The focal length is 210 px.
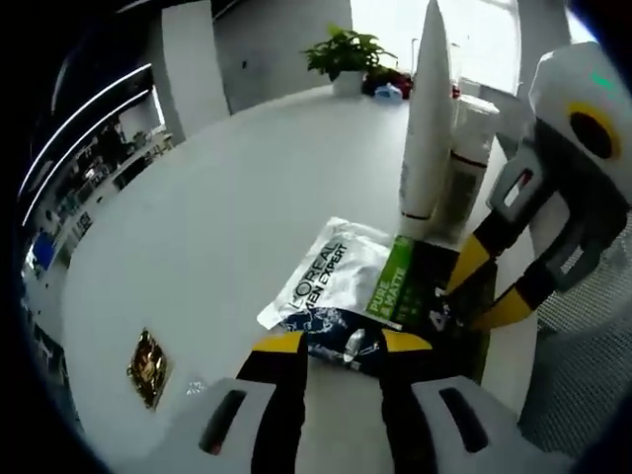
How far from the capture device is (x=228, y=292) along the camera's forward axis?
0.518 feet

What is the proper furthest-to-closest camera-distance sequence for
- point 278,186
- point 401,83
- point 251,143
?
point 401,83 → point 251,143 → point 278,186

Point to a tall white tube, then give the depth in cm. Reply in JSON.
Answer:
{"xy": [427, 109], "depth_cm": 8.9}

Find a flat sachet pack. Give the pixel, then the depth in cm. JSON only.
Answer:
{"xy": [370, 291], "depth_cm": 14.6}

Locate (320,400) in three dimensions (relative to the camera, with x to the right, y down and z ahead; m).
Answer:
(-0.010, 0.095, 0.101)

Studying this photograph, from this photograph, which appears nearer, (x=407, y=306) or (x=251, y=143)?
(x=407, y=306)

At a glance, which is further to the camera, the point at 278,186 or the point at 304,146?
the point at 304,146

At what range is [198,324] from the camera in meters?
0.138

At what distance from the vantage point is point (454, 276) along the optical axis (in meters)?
0.122

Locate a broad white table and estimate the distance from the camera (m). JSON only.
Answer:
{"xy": [197, 207], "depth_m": 0.254}

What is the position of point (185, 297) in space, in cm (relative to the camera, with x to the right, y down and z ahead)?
(-14.5, 5.2, 15.6)

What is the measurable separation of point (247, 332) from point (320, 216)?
12.8 cm

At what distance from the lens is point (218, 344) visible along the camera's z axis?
12.7 centimetres

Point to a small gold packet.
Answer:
(147,366)

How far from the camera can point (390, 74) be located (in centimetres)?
67.7

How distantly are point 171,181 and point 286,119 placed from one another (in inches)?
14.22

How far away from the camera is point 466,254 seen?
114mm

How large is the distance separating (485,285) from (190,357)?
0.798 feet

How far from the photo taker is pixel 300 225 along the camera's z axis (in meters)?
0.203

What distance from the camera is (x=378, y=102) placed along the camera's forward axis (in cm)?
62.0

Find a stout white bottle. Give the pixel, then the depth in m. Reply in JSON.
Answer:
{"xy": [464, 159], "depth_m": 0.111}

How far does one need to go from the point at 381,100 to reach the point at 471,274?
0.763 metres
